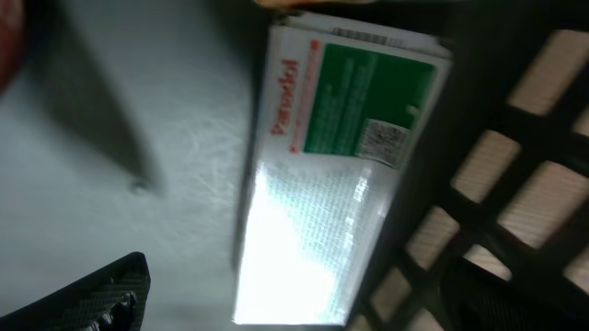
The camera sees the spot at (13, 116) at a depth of 0.093 m.
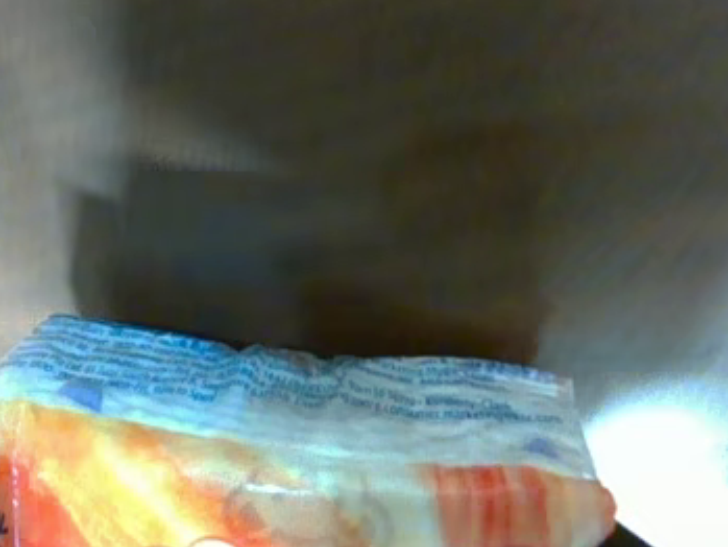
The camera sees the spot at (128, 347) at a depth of 0.080 m.
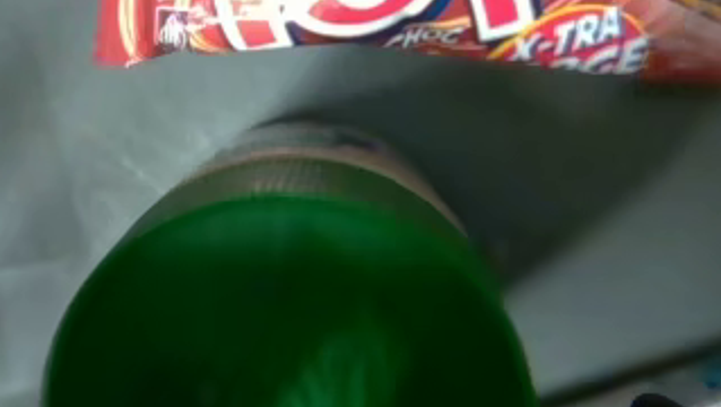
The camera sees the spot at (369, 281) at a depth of 0.086 m.
